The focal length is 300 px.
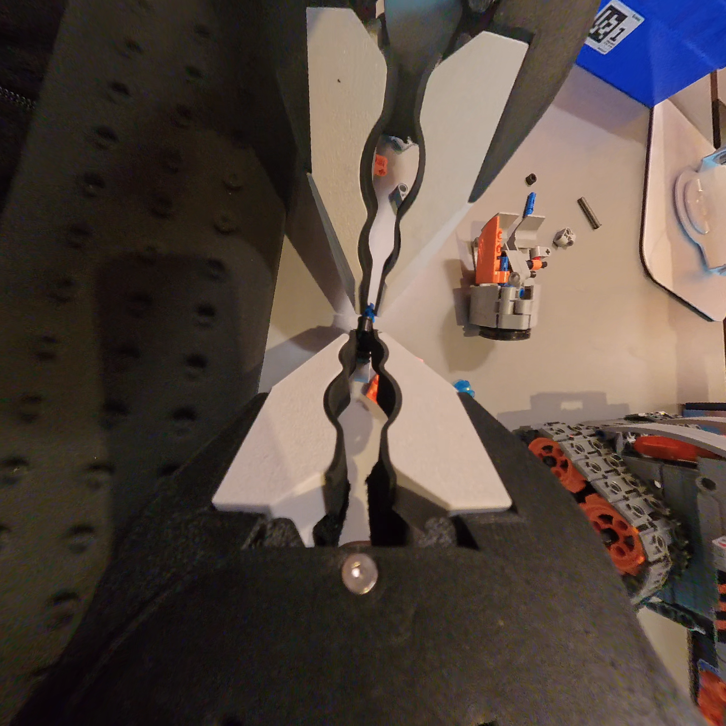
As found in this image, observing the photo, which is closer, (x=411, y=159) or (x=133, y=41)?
(x=133, y=41)

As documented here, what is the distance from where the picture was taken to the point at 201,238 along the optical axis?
0.132 m

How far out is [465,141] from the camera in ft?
0.323

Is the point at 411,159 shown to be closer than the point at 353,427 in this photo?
No

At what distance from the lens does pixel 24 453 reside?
4.13 inches

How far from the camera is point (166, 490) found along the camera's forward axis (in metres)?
0.066

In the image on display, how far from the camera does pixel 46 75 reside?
0.390ft

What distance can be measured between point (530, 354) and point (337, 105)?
0.205 m

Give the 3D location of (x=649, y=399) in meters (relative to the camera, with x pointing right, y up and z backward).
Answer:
(0.268, -0.034, -0.285)

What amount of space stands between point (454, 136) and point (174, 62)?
0.433 feet

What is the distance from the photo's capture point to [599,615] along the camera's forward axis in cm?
4.8

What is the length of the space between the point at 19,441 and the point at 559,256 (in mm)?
340

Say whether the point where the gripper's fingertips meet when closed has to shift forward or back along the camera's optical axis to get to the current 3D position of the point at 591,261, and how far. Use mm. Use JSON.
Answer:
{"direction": "forward", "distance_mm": 119}

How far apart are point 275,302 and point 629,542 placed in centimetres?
22.5

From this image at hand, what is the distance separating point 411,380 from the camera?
0.100m

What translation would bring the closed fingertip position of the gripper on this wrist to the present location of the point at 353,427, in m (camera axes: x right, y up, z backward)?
(-0.006, -0.051, -0.020)

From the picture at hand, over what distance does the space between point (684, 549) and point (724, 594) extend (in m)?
0.026

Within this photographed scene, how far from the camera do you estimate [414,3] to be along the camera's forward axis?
93 mm

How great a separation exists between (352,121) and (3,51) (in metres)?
0.156

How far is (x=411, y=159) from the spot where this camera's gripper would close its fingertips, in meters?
0.137

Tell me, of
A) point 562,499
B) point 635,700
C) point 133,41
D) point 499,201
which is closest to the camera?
point 635,700

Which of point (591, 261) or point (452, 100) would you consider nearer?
point (452, 100)

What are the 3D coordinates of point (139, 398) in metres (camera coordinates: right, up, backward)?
(-0.087, -0.014, -0.118)

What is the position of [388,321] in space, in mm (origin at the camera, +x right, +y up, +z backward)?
(16, 26, -188)

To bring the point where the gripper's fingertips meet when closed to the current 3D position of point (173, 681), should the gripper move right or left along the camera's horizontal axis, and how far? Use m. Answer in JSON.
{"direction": "left", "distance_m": 0.025}

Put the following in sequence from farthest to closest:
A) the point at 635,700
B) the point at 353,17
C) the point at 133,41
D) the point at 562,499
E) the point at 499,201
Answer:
the point at 499,201
the point at 133,41
the point at 353,17
the point at 562,499
the point at 635,700

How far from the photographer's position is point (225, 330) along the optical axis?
0.132 metres
